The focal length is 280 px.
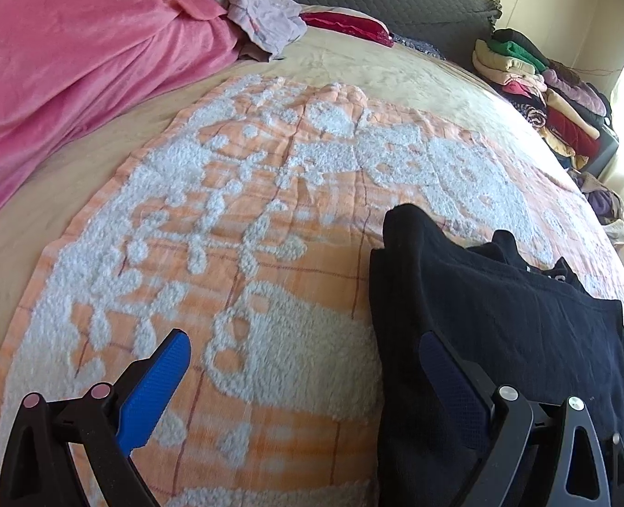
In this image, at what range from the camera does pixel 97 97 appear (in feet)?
0.765

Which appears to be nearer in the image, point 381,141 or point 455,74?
point 381,141

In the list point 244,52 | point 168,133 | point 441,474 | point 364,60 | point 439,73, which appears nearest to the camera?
point 441,474

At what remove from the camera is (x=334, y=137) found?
12.34 inches

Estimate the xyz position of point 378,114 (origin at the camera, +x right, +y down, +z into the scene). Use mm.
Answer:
(102, -209, 385)

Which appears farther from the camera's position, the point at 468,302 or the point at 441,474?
the point at 468,302

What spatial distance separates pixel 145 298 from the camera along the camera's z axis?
15.3 cm

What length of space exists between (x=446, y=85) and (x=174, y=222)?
911mm

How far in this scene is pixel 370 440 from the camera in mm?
131

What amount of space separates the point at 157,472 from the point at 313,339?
4.71 inches

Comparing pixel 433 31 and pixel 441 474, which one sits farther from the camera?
pixel 433 31

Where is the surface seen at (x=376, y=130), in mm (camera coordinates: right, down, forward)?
(88, -165, 350)

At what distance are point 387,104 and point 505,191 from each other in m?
0.251

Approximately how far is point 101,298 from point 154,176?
0.122 m

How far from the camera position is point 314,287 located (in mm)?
182

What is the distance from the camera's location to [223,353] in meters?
0.146

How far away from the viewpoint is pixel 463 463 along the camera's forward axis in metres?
0.103

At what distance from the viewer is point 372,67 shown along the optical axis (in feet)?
2.078

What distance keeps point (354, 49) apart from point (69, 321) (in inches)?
41.12

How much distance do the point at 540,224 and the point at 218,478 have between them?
479 mm

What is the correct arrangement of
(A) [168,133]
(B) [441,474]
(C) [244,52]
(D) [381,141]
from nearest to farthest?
(B) [441,474] < (A) [168,133] < (D) [381,141] < (C) [244,52]

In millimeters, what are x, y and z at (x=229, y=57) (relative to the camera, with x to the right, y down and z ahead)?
(-160, -390, 447)

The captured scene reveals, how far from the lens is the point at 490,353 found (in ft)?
0.471
